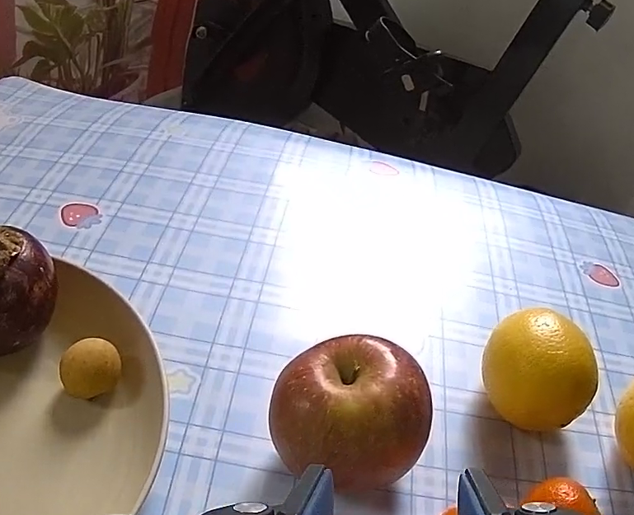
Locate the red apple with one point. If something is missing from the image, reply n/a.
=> (350, 412)
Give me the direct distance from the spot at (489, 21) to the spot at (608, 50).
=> Roughly 10.1 in.
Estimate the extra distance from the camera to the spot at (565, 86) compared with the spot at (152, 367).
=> Roughly 36.5 in.
